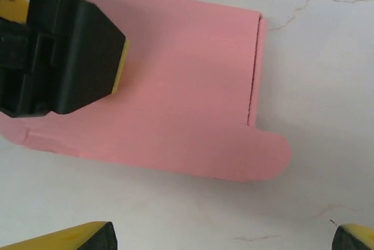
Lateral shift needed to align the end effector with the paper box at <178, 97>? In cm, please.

3.4 cm to the left

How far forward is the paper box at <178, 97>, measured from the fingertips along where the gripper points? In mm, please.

133 mm

